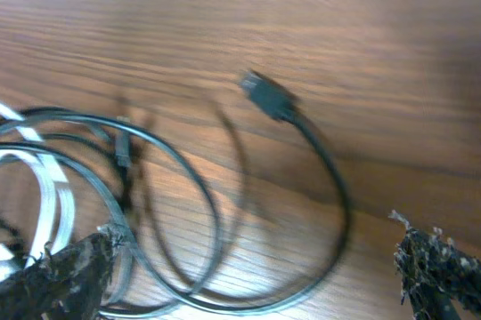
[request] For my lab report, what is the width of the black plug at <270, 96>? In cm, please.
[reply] about 2 cm
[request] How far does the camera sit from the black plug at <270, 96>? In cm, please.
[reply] about 17 cm
